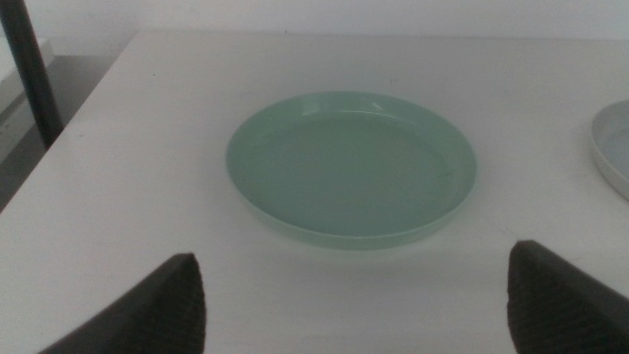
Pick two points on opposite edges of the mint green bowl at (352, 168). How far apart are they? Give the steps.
Real size ≈ 17.7 cm
Edges: (246, 122), (456, 206)
Size in the image = √((456 - 246)² + (206 - 122)²) = 226 px
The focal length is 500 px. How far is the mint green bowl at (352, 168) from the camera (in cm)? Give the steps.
Distance = focal length × real size / size in the image = 500 × 17.7 / 226 = 39.2 cm
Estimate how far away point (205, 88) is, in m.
0.488
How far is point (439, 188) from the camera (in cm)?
36.1
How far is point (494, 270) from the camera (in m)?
0.301
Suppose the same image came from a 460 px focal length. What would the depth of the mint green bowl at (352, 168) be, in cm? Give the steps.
Distance = focal length × real size / size in the image = 460 × 17.7 / 226 = 36.0 cm
